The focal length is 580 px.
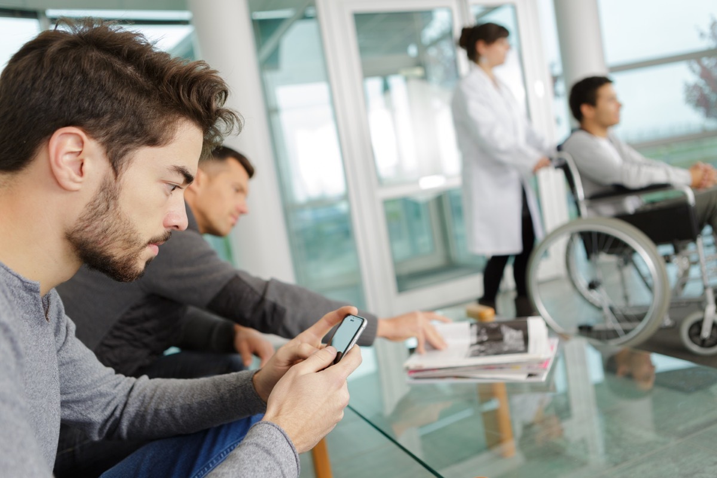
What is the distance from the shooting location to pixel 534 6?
3906 millimetres

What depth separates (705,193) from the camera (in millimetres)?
2279

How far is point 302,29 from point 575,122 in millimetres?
2225

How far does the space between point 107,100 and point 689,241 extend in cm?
214

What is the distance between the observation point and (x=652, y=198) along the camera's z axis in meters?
4.26

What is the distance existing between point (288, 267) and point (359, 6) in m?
1.56

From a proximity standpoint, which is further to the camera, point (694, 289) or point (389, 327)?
point (694, 289)

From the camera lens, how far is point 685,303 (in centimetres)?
233

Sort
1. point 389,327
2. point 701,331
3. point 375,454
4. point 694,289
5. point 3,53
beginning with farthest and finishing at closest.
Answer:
point 694,289, point 3,53, point 701,331, point 375,454, point 389,327

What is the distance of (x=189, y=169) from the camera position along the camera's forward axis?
0.77 m

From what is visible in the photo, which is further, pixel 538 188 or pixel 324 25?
pixel 538 188

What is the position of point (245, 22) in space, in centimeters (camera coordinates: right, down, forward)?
(-57, -108, 292)

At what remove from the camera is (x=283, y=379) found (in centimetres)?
73

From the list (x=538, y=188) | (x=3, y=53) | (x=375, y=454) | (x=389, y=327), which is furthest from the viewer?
(x=538, y=188)

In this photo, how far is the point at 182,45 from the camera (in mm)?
3240

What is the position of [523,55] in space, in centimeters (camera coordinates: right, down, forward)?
(109, -121, 387)

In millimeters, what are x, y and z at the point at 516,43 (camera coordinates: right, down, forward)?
(1053, -1299, 3891)

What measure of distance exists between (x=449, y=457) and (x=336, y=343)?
0.98ft

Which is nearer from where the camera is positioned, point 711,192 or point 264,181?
point 711,192

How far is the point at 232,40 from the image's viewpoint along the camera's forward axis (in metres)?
2.87

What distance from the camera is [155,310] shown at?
131cm

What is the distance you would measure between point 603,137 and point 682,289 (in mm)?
763

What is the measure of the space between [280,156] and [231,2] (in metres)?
0.88
